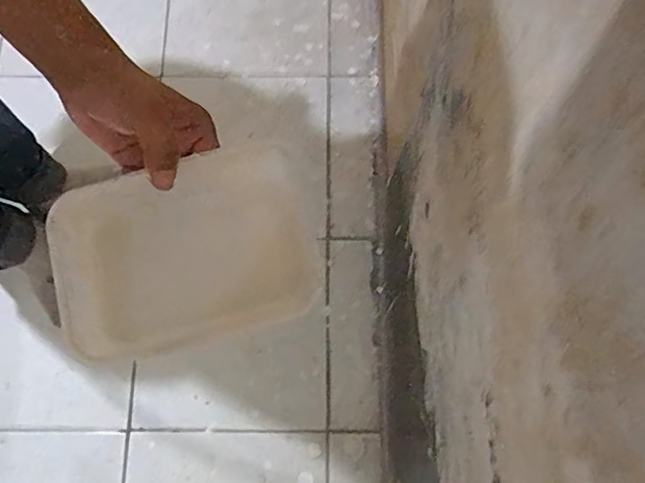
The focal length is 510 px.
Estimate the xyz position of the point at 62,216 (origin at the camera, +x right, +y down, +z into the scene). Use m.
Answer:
(-0.177, -0.017, 0.349)

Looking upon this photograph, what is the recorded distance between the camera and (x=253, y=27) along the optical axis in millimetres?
937

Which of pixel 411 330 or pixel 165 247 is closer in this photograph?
pixel 165 247

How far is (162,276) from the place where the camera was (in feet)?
1.182

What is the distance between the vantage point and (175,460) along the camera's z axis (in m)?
0.778

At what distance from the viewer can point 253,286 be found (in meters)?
0.359

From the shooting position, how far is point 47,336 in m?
0.806

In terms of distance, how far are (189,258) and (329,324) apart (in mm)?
465

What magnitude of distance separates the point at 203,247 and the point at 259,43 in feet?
2.198

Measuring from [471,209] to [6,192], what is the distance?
70.7cm

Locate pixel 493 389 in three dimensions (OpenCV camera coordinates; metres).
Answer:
(0.096, 0.083, 0.288)

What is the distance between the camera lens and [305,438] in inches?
29.94

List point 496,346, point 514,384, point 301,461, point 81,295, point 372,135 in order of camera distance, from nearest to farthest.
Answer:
point 514,384 → point 496,346 → point 81,295 → point 301,461 → point 372,135

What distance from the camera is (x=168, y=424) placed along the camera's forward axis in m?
0.773

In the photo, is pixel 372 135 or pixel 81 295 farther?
pixel 372 135

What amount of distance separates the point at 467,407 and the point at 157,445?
592mm

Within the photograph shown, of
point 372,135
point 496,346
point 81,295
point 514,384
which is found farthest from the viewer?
point 372,135

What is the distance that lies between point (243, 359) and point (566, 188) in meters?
0.677

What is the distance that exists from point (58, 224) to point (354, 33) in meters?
0.717

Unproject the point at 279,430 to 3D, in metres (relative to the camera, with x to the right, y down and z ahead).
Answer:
(-0.064, 0.282, 0.767)

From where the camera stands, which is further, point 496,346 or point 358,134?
point 358,134

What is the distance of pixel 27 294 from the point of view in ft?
2.651

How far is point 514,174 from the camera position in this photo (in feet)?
0.823
